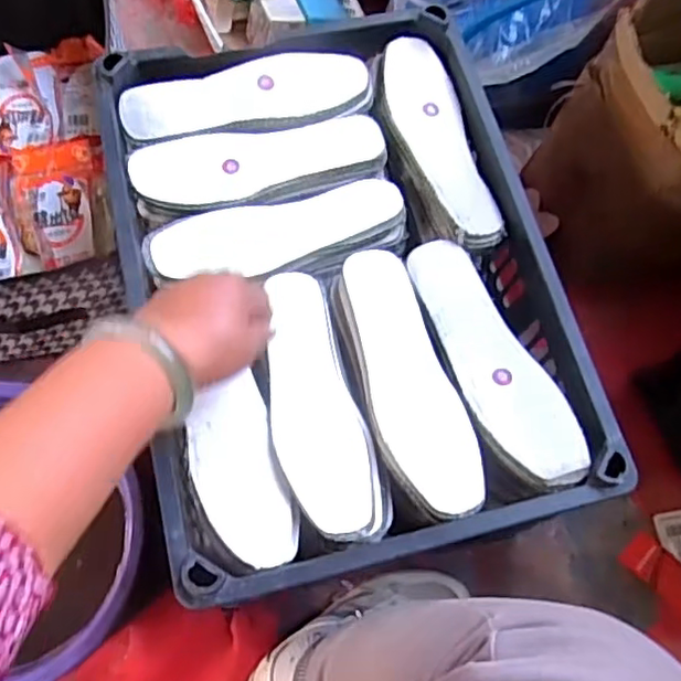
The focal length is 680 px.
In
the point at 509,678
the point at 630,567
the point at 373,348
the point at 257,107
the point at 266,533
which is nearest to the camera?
the point at 509,678

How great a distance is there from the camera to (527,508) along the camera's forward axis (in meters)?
0.50

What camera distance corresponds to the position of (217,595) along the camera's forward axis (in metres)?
0.46

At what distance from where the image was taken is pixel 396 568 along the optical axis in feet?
2.37

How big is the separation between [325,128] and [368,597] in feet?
1.50

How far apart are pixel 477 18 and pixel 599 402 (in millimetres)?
486

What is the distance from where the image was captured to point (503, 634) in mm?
342

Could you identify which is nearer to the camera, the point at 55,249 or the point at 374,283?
the point at 374,283

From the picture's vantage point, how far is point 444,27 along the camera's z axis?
2.210ft

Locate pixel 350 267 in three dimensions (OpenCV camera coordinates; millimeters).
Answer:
(8, -62, 588)

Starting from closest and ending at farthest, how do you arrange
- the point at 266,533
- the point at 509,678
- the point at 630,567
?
the point at 509,678
the point at 266,533
the point at 630,567

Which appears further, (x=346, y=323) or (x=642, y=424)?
(x=642, y=424)

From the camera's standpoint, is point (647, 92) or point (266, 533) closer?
point (266, 533)

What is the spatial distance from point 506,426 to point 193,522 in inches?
9.75

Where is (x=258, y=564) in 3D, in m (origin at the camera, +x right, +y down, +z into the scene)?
(-0.058, 0.159, 0.477)

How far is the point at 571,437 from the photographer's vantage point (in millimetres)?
527

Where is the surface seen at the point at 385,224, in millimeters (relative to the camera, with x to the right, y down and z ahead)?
(40, -103, 616)

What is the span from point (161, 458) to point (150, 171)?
0.26 m

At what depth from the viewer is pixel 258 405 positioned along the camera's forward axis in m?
0.54

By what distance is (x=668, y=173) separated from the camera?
2.269 feet

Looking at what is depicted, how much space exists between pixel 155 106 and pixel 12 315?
0.27m

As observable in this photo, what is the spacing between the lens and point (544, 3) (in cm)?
81.1

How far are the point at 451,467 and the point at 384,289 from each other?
0.527ft
